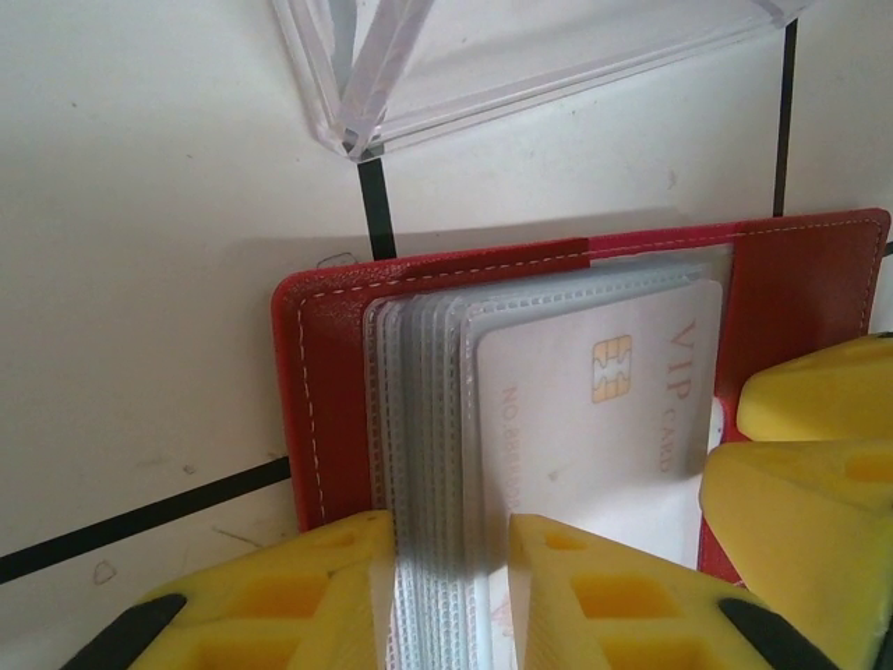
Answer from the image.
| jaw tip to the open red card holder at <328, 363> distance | 4 centimeters. |
